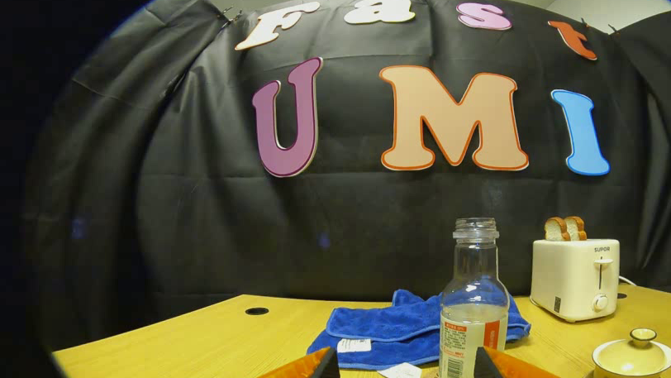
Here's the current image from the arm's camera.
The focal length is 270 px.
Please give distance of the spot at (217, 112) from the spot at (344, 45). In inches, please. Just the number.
17.1
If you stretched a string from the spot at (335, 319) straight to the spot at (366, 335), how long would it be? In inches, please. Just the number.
3.3
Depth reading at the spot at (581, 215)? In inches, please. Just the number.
16.7
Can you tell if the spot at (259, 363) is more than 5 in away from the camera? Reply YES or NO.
YES.
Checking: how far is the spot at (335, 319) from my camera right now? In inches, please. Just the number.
15.4
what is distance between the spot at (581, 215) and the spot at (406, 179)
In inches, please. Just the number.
17.6
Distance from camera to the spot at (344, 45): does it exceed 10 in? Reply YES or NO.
YES.
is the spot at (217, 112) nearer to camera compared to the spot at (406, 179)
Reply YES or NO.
NO.
